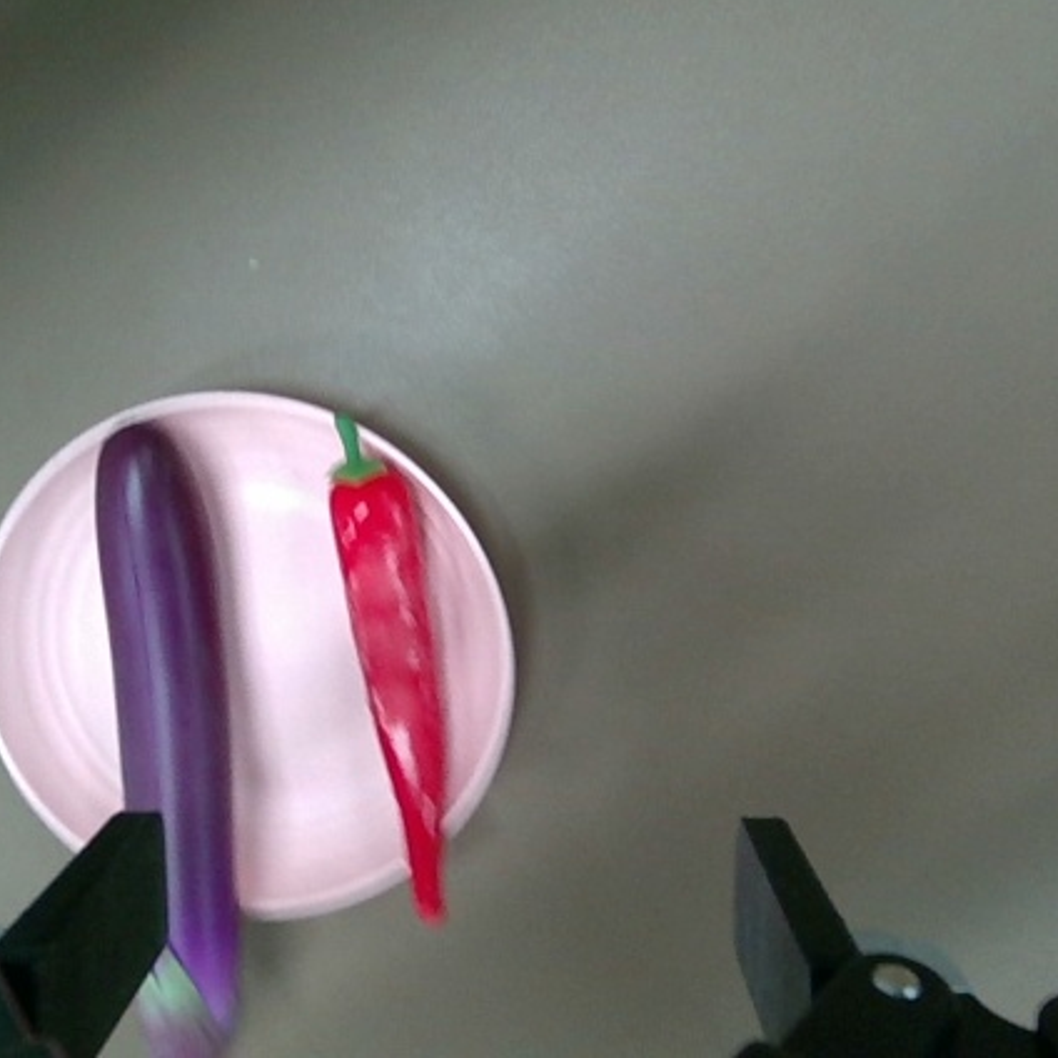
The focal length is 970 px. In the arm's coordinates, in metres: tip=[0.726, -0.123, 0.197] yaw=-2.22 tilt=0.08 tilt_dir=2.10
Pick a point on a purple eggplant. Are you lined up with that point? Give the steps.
Purple eggplant: at (155, 565)
Going straight down, the gripper lands at: (507, 543)
Offset right in the image ~ -0.118 m
Offset up in the image ~ 0.005 m, ignoring height (the point only appears below the landing spot because of the viewpoint)
Image right, in the arm's axes = (cos(yaw), sin(yaw)) = (cos(-2.22), sin(-2.22)) = (-0.605, -0.797)
Image up, in the arm's axes = (-sin(yaw), cos(yaw)) = (0.797, -0.605)
Move = offset right * image right + offset up * image up = -0.118 * (-0.605, -0.797) + 0.005 * (0.797, -0.605) = (0.075, 0.091) m
Goal = tip + move = (0.726, -0.123) + (0.075, 0.091) = (0.801, -0.032) m
Length of the move = sqrt(0.075**2 + 0.091**2) = 0.118 m
Lined up (within 0.02 m)? 0.118 >= 0.02, so no
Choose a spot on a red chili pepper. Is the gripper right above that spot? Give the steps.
Red chili pepper: at (373, 507)
Going straight down, the gripper lands at: (507, 543)
Offset right in the image ~ -0.045 m
Offset up in the image ~ 0.021 m
Image right, in the arm's axes = (cos(yaw), sin(yaw)) = (cos(-2.22), sin(-2.22)) = (-0.605, -0.797)
Image up, in the arm's axes = (-sin(yaw), cos(yaw)) = (0.797, -0.605)
Move = offset right * image right + offset up * image up = -0.045 * (-0.605, -0.797) + 0.021 * (0.797, -0.605) = (0.044, 0.023) m
Goal = tip + move = (0.726, -0.123) + (0.044, 0.023) = (0.770, -0.100) m
Length of the move = sqrt(0.044**2 + 0.023**2) = 0.050 m
Lined up (within 0.02 m)? 0.050 >= 0.02, so no
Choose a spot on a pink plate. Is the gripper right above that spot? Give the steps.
Pink plate: at (318, 814)
Going straight down, the gripper lands at: (507, 543)
Offset right in the image ~ -0.077 m
Offset up in the image ~ -0.107 m
Image right, in the arm's axes = (cos(yaw), sin(yaw)) = (cos(-2.22), sin(-2.22)) = (-0.605, -0.797)
Image up, in the arm's axes = (-sin(yaw), cos(yaw)) = (0.797, -0.605)
Move = offset right * image right + offset up * image up = -0.077 * (-0.605, -0.797) + (-0.107) * (0.797, -0.605) = (-0.039, 0.126) m
Goal = tip + move = (0.726, -0.123) + (-0.039, 0.126) = (0.687, 0.003) m
Length of the move = sqrt((-0.039)**2 + 0.126**2) = 0.132 m
Lined up (within 0.02 m)? 0.132 >= 0.02, so no
